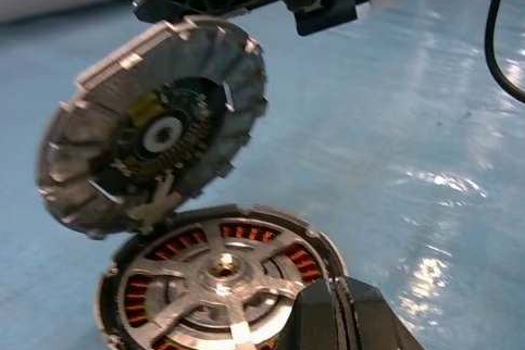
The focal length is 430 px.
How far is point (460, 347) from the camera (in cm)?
18.8
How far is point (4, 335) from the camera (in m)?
0.184
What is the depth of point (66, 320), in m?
0.191
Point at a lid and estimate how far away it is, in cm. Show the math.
Position in the image: (158, 120)
Endpoints: (45, 202), (259, 49)
Span in the image = √((259 − 45)² + (202 − 49)²) = 263 px
Real span ≈ 9.4 cm
Distance from the camera = focal length × real span / span in the image = 430 × 9.4 / 263 = 15.4 cm
